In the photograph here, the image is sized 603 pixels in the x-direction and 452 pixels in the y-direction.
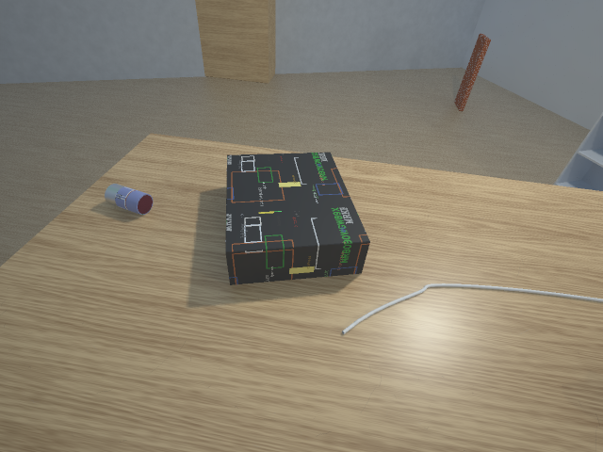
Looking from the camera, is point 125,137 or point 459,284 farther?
point 125,137

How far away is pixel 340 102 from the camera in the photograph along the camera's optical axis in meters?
2.576

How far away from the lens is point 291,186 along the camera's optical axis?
0.475 m

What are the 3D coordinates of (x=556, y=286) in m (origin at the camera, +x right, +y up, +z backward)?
(0.343, -0.082, -0.443)

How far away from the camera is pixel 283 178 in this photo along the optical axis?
49.1 centimetres

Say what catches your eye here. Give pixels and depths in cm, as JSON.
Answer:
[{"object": "battery", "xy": [128, 199], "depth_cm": 48.4}, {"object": "box", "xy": [290, 219], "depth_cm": 42.1}]

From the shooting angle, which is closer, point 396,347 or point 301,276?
point 396,347

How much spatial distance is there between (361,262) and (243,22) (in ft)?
8.836

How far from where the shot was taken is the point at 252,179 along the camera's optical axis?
484mm

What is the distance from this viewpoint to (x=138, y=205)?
48.4 cm

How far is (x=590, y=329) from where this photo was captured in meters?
0.396

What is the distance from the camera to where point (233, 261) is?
0.384m

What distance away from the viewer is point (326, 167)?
20.54 inches

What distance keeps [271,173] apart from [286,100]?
2.231 meters

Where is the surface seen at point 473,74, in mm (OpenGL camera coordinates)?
(1254, 1103, -2396)

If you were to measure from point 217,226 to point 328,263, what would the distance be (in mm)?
185

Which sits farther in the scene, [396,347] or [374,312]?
[374,312]

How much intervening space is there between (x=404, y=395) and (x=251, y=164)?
1.224 ft
